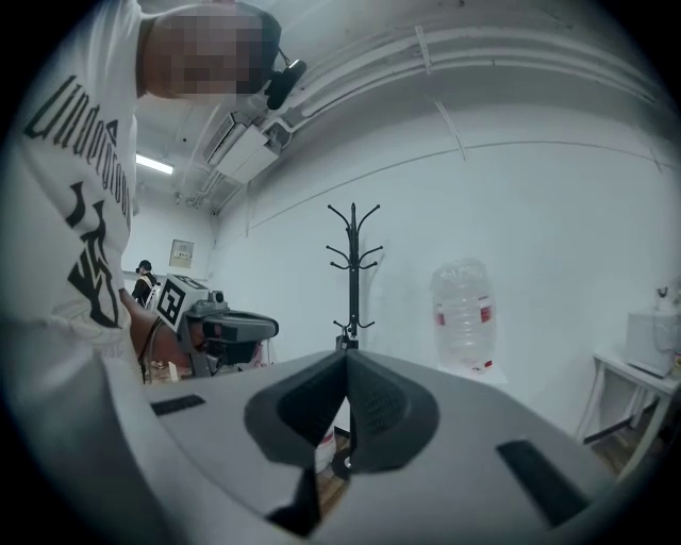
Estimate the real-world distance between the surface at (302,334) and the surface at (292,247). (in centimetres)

84.1 cm

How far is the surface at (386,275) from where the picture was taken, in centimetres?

101.9 cm

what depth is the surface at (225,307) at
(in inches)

9.4 in

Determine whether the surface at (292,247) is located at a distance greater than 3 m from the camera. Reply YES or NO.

NO

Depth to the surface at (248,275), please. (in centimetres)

200.3 cm

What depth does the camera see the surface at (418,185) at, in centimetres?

96.8 cm

